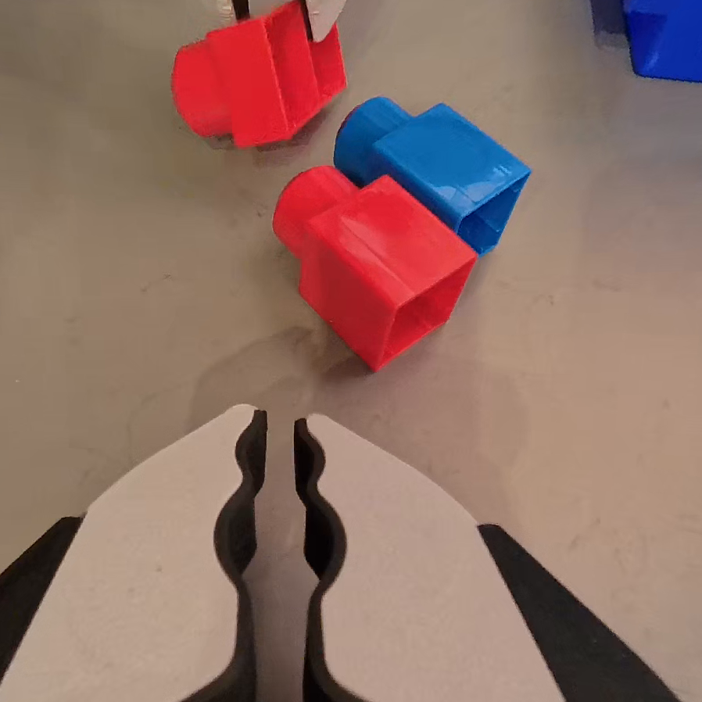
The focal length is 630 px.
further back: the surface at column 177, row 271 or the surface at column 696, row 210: the surface at column 696, row 210
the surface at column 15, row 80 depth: 10 in
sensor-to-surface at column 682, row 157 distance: 10 in
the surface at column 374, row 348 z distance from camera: 7 in
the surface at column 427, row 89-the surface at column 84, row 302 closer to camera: the surface at column 84, row 302
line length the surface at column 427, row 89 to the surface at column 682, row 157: 4 in
